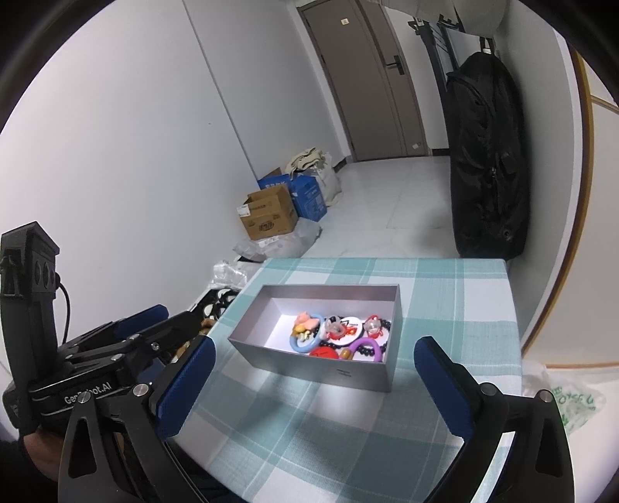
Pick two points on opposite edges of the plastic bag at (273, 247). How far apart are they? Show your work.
True span ≈ 44.6 cm
Edges: (245, 258), (320, 230)
Apparent span = sqrt((320 - 245)^2 + (258 - 230)^2) = 80 px
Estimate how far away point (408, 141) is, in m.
2.046
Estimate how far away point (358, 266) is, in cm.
39.1
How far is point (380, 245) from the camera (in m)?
1.144
